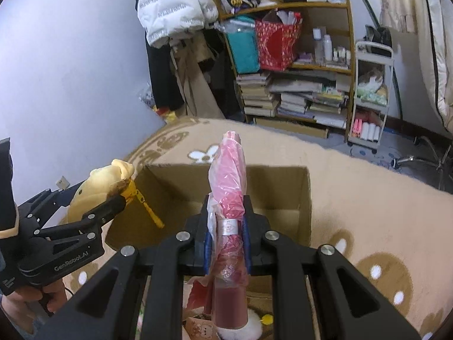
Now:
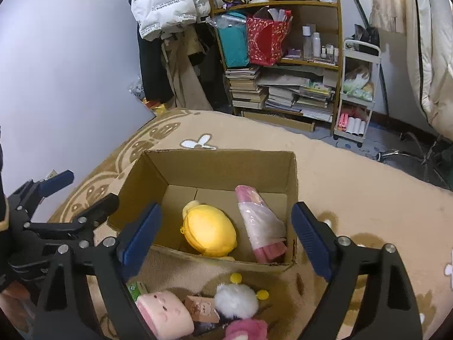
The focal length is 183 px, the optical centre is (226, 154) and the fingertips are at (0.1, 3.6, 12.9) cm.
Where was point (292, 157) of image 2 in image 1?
[306, 174]
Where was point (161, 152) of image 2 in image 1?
[163, 167]
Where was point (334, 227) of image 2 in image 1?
[349, 247]
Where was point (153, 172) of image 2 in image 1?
[155, 186]
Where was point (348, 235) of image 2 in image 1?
[363, 254]
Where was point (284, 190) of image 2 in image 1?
[296, 207]
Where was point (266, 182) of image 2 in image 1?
[277, 198]
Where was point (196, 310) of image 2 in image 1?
[197, 331]
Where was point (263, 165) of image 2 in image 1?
[273, 181]
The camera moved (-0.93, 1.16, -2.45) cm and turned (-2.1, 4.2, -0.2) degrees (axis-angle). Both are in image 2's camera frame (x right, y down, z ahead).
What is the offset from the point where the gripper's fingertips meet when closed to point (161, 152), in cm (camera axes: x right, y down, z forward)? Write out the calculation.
In image 1: (163, 167)
Lens distortion: small
With the camera's turn undone = (163, 167) rotated by (2.1, -4.2, 0.2) degrees = (148, 160)
Shift in x = 148 − 161 = -13 px
Pixels from centre = 148 − 226 = -78 px
Depth = (focal length × move right − pixels from centre × move ahead) / shift = (183 × (-0.93) − (-78) × (-2.45)) / (-13) = (-170.19 − 191.1) / (-13) = -361.29 / (-13) = 27.8 cm
Right of the camera ≈ -10.4 cm
Down from the camera ≈ -0.3 cm
Offset = (right, down, depth) − fingertips = (-10.4, -0.3, 27.8) − (0.1, 3.6, 12.9) = (-10.5, -3.9, 14.9) cm
Between the fingers? no
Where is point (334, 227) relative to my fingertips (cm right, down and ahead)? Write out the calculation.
In image 1: (349, 247)
Lens distortion: too large to triangulate
Depth by eye ≈ 24.3 cm
Right of the camera ≈ 17.6 cm
Down from the camera ≈ 11.8 cm
Offset = (right, down, depth) − fingertips = (17.6, 11.8, 24.3) − (0.1, 3.6, 12.9) = (17.5, 8.2, 11.4) cm
Between the fingers? no
